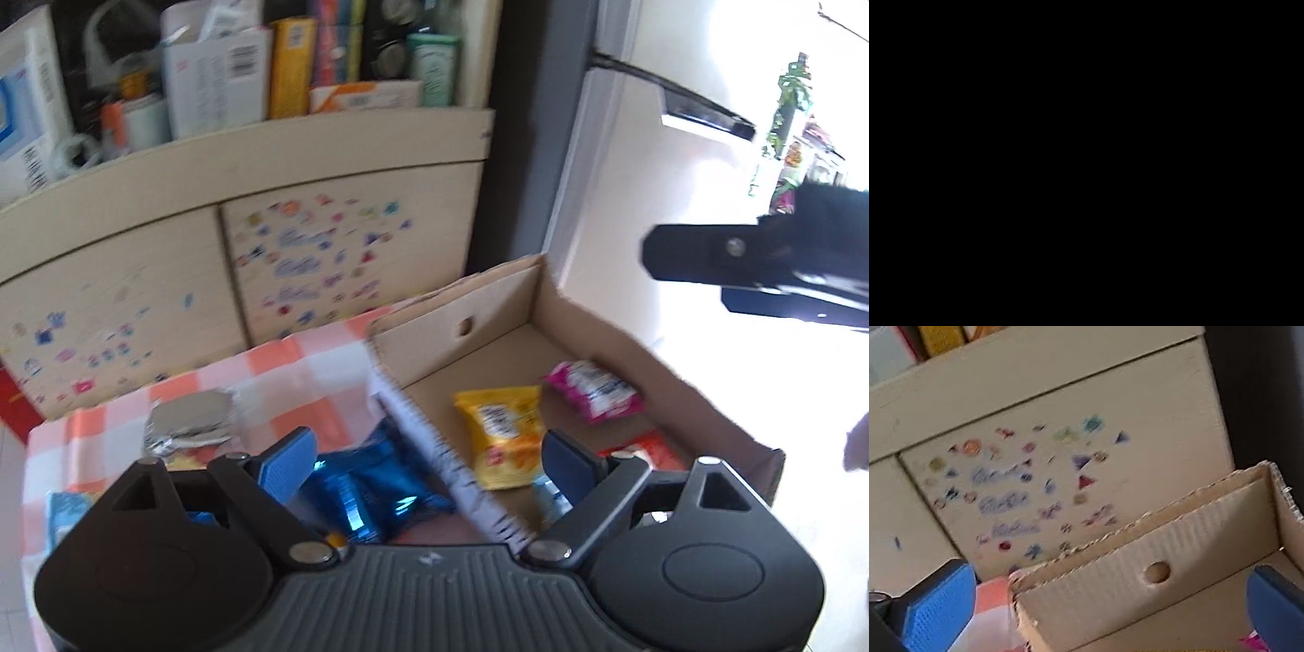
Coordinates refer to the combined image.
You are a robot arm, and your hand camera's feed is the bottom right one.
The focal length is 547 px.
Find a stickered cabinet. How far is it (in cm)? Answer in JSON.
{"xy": [1009, 487], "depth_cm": 46.3}
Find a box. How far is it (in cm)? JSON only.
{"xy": [1200, 523], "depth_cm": 36.0}
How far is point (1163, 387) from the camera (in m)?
0.443
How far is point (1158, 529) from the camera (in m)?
0.352
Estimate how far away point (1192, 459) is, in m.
0.483
